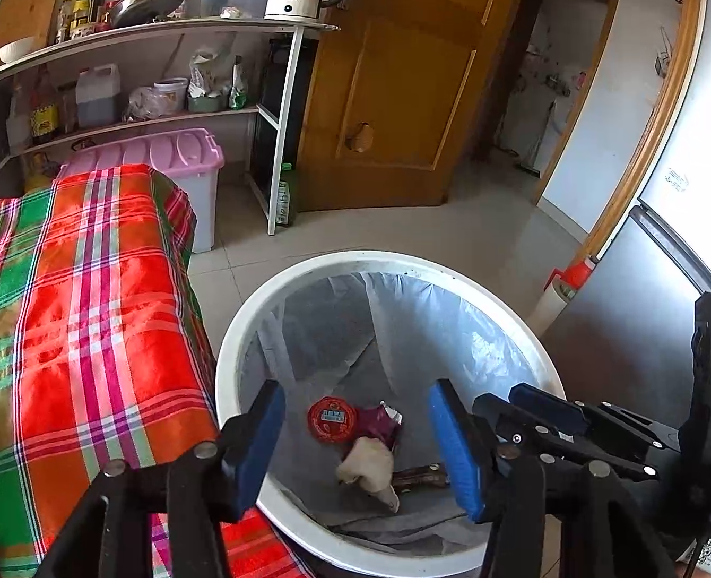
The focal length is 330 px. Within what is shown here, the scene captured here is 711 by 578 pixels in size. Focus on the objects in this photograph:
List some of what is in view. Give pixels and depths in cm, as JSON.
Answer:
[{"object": "wrappers", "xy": [379, 423], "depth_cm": 30.1}, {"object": "white bin", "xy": [238, 341], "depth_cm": 18.2}]

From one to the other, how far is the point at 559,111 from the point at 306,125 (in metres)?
3.17

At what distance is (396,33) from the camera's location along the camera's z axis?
874mm

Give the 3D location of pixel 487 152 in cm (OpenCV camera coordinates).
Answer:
(118.5, -124.5, 260.1)

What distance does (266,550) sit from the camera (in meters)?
0.11

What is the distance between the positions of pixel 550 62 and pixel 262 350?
3678mm

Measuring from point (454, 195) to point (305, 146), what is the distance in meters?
1.06

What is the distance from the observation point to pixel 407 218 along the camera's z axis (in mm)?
1447

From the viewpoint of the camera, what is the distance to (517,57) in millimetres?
2001

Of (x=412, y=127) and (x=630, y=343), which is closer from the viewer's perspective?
(x=630, y=343)

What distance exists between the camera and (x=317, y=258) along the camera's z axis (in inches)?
10.03

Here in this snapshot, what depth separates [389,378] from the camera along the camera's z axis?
328 millimetres

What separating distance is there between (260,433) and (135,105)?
1181 mm

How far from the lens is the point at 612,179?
162.7 centimetres

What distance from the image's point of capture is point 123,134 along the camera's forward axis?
82.5 centimetres

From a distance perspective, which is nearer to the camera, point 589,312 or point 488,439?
point 488,439

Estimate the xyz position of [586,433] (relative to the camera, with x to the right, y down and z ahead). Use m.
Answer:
(0.135, 0.083, 0.142)

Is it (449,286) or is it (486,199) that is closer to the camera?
(449,286)
